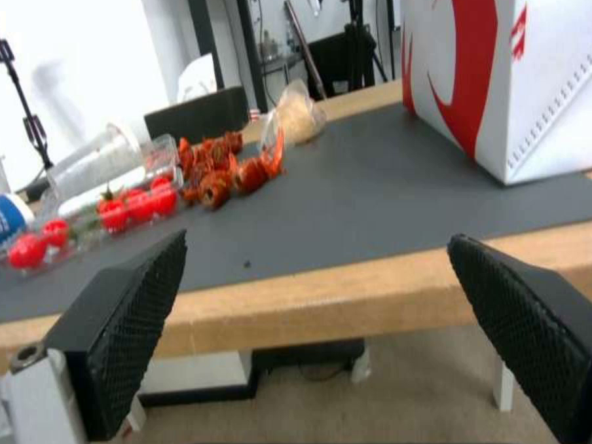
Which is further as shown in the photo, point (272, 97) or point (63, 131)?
point (272, 97)

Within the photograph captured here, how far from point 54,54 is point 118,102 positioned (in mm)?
214

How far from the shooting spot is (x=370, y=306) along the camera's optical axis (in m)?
0.180

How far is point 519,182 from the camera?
0.232 m

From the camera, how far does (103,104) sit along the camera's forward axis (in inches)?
33.23

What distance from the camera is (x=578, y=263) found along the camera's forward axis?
15.8 cm

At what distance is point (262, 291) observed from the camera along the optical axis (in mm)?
210

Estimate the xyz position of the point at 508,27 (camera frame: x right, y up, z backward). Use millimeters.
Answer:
(135, 93, -204)

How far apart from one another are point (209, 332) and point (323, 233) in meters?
0.101

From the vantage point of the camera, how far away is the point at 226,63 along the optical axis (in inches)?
43.03

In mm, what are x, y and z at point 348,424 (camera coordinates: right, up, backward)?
(166, -480, -993)

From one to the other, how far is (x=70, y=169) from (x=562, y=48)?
0.684m

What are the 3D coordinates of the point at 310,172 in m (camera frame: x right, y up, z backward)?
(0.017, 0.043, -0.371)

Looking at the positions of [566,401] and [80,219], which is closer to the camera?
[566,401]

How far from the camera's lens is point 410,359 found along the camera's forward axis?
3.683ft

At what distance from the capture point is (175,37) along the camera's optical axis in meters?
0.900

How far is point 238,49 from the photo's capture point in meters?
1.311

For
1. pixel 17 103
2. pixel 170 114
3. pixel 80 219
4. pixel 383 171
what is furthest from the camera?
pixel 17 103

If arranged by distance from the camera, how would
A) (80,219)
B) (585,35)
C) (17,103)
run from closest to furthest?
1. (585,35)
2. (80,219)
3. (17,103)

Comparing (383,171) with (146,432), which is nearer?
(383,171)

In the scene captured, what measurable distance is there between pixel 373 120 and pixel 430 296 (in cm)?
35.5

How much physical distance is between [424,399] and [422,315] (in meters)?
0.970

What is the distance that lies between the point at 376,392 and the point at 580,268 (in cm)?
99.4
